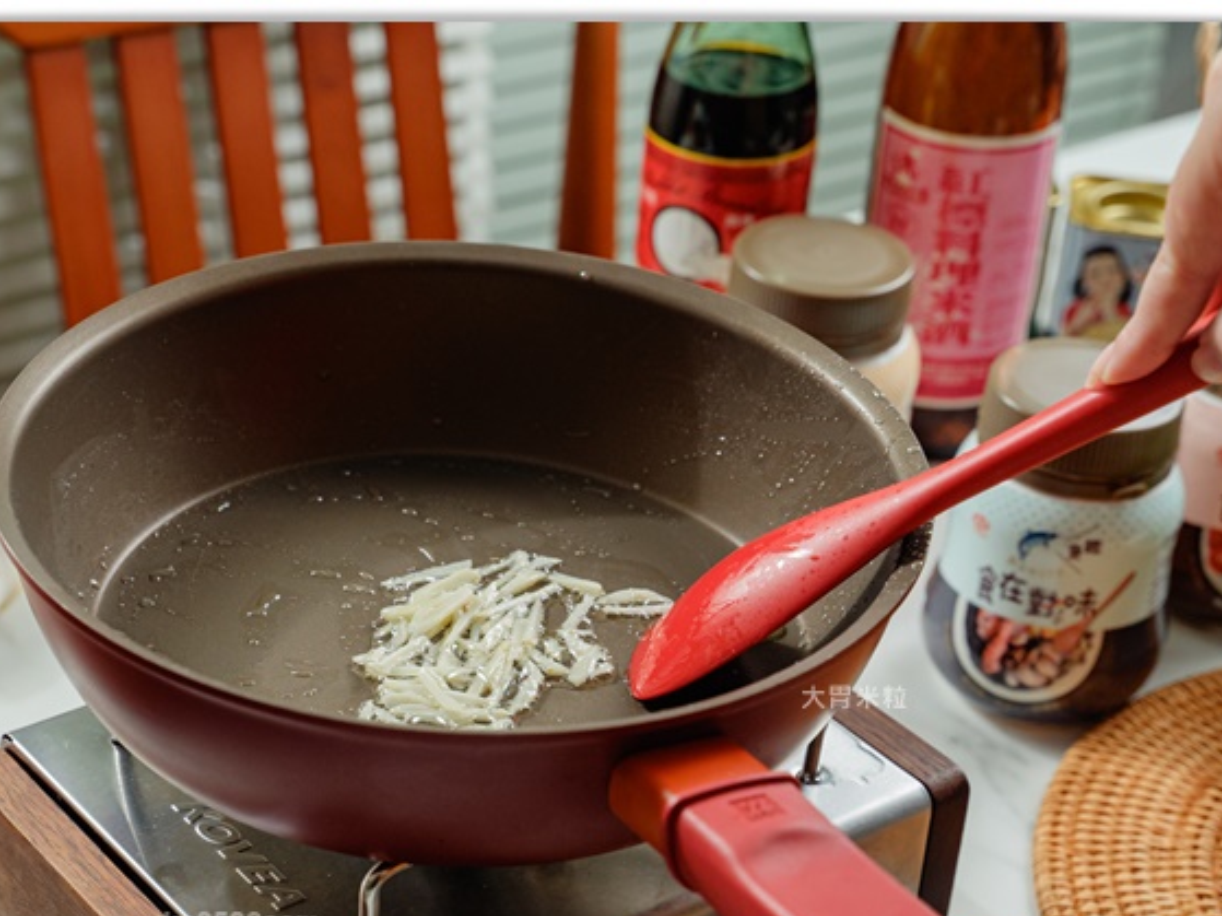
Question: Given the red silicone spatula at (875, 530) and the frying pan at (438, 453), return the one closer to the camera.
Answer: the red silicone spatula

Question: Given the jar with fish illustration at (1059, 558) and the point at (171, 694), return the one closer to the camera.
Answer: the point at (171, 694)

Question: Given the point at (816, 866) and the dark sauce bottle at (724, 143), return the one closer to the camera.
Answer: the point at (816, 866)

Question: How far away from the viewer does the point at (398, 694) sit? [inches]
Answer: approximately 35.6 inches

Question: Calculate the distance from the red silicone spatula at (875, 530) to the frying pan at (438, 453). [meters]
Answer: approximately 0.202 meters

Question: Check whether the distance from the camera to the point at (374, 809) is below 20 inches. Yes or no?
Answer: no

